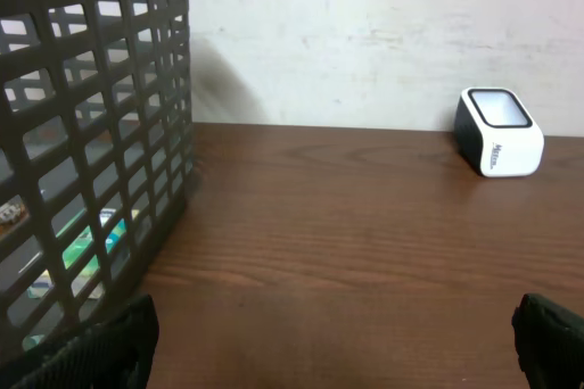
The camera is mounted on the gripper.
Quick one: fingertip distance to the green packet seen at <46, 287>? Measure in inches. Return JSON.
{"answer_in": 7}
